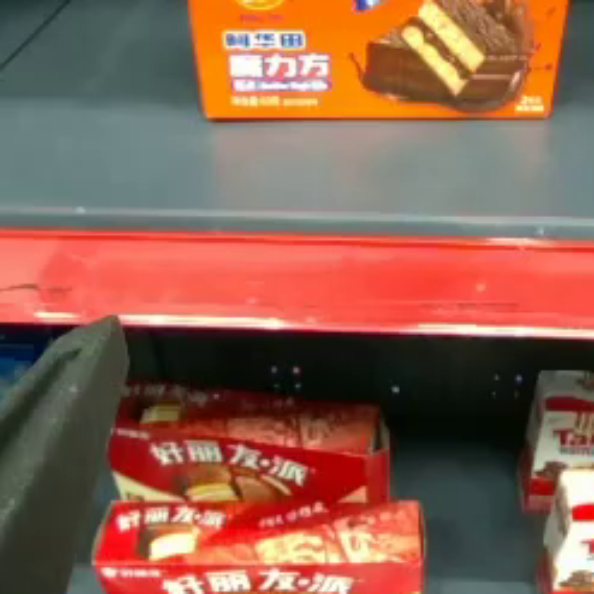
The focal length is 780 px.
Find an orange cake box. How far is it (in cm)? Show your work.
Pixel: (381, 32)
Edge pixels: (193, 28), (563, 28)
Size in the image = 563 − 193 = 370 px
Physical size ≈ 17.0 cm
Distance = focal length × physical size / size in the image = 780 × 17.0 / 370 = 35.8 cm
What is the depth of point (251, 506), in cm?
57.9
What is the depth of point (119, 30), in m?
0.481
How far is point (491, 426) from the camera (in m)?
0.796
